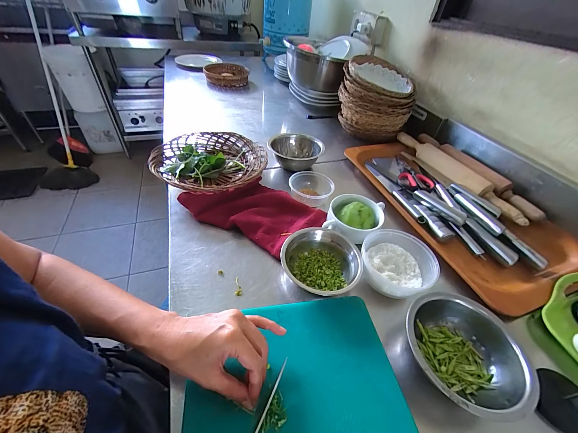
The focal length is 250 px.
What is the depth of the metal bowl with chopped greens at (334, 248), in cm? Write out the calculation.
Edge pixels: (280, 261), (362, 261)
Physical span ~ 13.5 cm
Span in the image = 362 - 280 = 82 px
Distance = focal length * physical span / span in the image = 250 * 13.5 / 82 = 41.2 cm
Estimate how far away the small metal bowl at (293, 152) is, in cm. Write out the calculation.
Edge pixels: (268, 148), (325, 148)
Physical span ~ 14.7 cm
Span in the image = 325 - 268 = 57 px
Distance = focal length * physical span / span in the image = 250 * 14.7 / 57 = 64.5 cm
